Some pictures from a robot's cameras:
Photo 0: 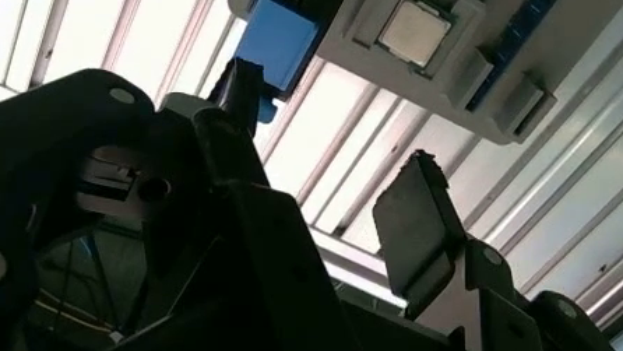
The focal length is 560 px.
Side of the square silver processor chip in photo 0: right.
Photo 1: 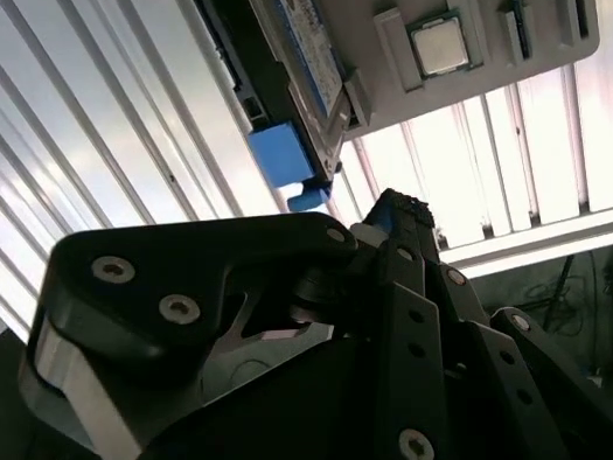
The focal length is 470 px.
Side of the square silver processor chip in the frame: right.
